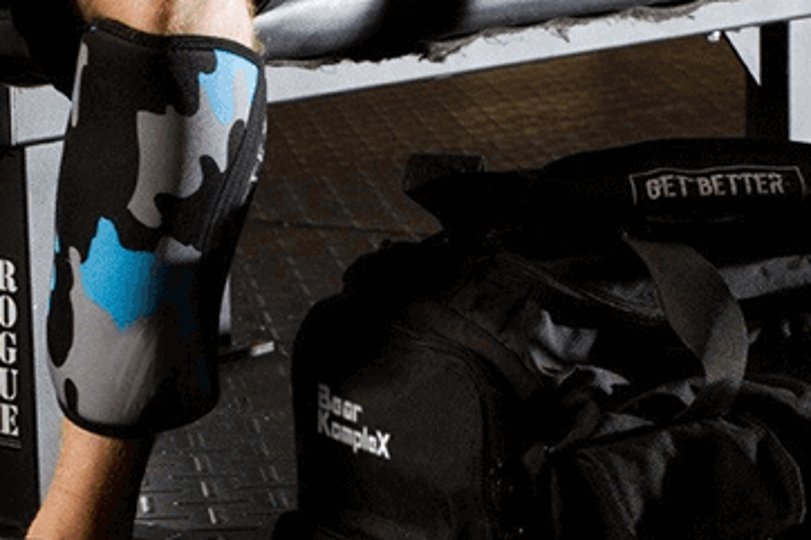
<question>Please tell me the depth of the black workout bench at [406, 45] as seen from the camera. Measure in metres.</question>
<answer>3.10 metres</answer>
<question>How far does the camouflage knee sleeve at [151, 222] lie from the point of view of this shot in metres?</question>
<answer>2.68 metres</answer>
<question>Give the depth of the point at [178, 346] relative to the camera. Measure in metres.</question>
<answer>2.71 metres</answer>
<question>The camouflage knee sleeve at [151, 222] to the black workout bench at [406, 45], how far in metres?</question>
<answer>0.47 metres</answer>
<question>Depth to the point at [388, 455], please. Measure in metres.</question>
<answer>2.72 metres</answer>
